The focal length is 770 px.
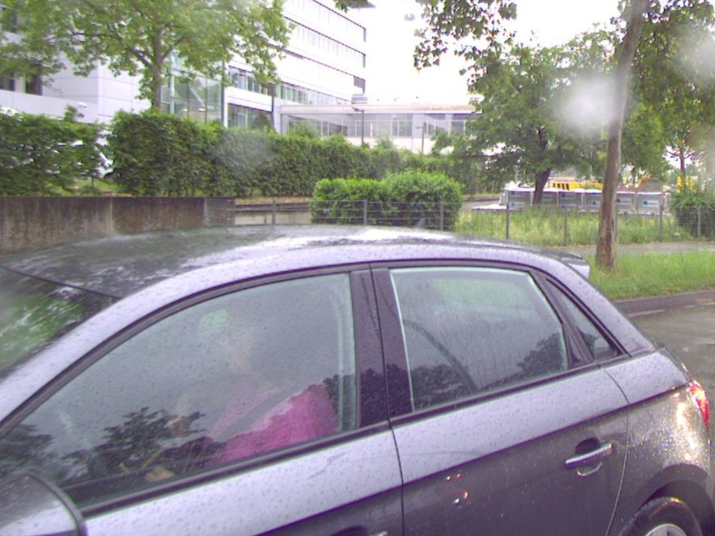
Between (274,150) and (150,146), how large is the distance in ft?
19.0

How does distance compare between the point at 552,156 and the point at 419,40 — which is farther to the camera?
the point at 552,156

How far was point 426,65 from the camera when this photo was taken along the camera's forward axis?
14044 millimetres

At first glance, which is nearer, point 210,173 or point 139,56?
point 210,173

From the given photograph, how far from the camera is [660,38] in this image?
1570 cm

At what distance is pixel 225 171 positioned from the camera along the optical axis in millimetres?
21174

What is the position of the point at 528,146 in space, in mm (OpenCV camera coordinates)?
(7388, -5063, 32544)

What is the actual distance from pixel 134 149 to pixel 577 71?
65.6 feet

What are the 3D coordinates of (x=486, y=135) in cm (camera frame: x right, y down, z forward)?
(552, -543, 3237)

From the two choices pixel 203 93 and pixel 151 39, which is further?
pixel 203 93

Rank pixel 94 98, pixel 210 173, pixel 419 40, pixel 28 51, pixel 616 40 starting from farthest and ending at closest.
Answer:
pixel 94 98 > pixel 28 51 > pixel 210 173 > pixel 616 40 > pixel 419 40

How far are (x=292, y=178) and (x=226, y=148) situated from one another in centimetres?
414

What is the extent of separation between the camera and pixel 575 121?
31.4 m

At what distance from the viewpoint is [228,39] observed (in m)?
28.9

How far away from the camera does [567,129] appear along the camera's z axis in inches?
1231

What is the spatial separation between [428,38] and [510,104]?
19.8m

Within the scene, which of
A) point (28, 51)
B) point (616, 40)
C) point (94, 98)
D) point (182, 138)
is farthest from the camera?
point (94, 98)

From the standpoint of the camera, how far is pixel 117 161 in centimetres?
1790

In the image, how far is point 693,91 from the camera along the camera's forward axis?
1578 cm

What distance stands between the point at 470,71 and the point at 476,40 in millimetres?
751

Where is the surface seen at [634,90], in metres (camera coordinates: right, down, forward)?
(6.15, -3.79, 16.37)

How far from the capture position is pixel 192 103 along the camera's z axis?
2609 inches

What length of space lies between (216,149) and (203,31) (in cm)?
908
